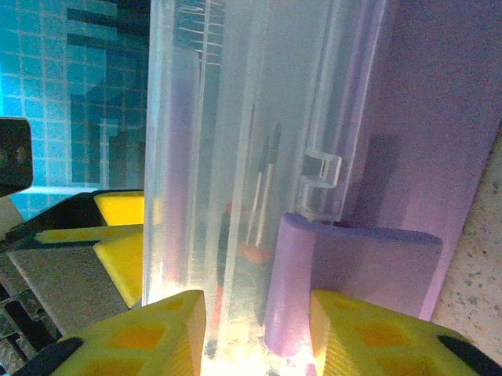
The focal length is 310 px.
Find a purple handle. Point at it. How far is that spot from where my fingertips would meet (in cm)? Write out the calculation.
Where the fingertips would meet: at (256, 305), depth ≈ 9.3 cm
Purple handle: at (353, 274), depth ≈ 9.3 cm
Forward = object depth − fingertip depth = 9.3 − 9.3 = 0.0 cm
Right of the fingertips ≈ 3.0 cm
Down from the fingertips ≈ -0.9 cm
Total distance = √(forward² + right² + down²) = √(0.0² + 3.0² + (-0.9)²) = 3.1 cm
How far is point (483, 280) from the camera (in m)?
0.121
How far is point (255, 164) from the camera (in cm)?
9.5
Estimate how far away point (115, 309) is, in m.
0.141
